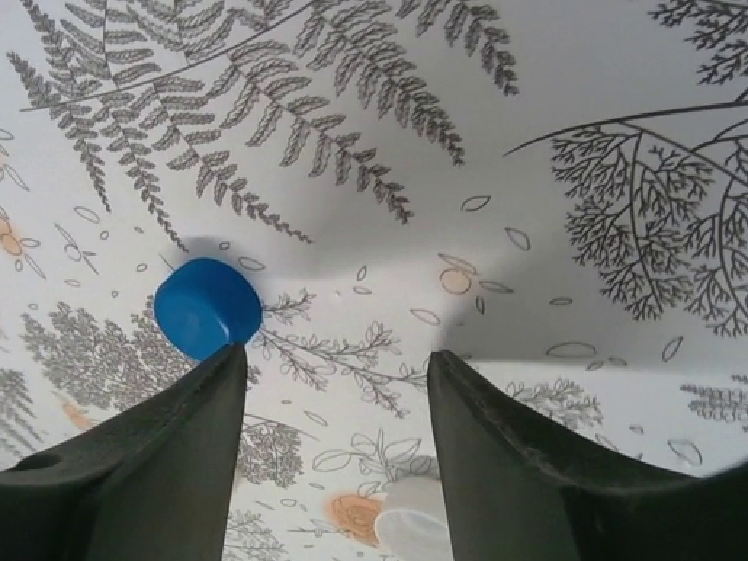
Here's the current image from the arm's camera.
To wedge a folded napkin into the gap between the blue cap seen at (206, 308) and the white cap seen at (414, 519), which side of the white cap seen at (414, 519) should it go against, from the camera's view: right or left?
left
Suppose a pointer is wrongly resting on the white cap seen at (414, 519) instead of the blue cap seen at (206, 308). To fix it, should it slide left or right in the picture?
left
